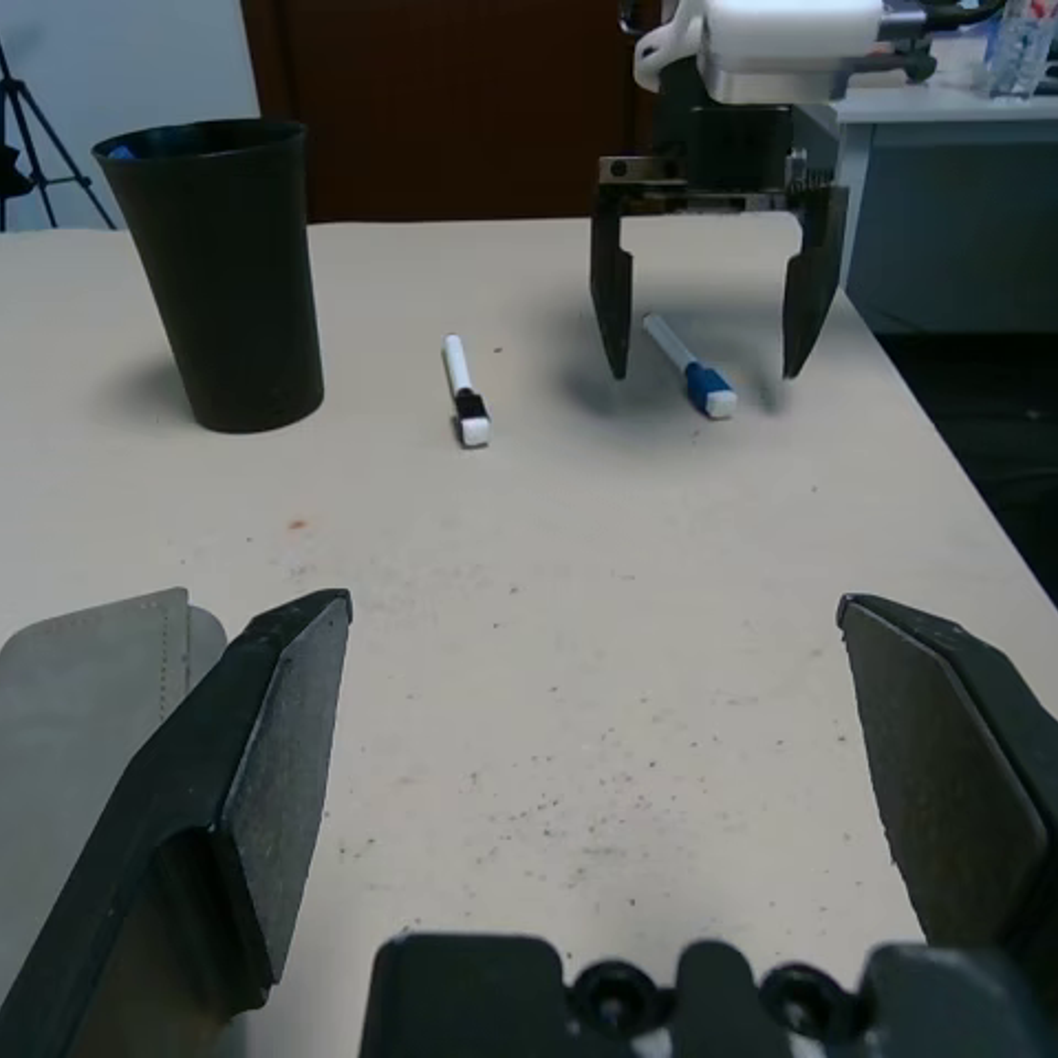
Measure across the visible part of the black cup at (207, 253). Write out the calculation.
Real size: about 13.0 cm
Opposite edges: (198, 124), (220, 430)
Size in the image = sqrt((220 - 198)^2 + (430 - 124)^2) = 307 px
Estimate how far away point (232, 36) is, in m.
1.882
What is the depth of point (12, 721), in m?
0.200
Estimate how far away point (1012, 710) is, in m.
0.087
